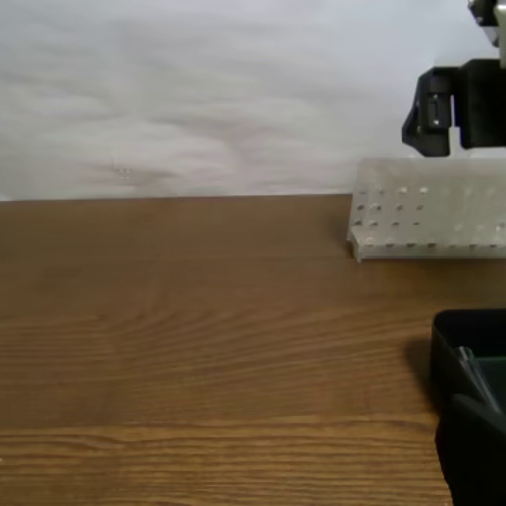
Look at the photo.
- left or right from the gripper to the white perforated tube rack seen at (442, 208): right
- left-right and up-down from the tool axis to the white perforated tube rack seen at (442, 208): right: 222 mm; down: 88 mm
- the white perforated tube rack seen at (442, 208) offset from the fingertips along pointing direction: 368 mm
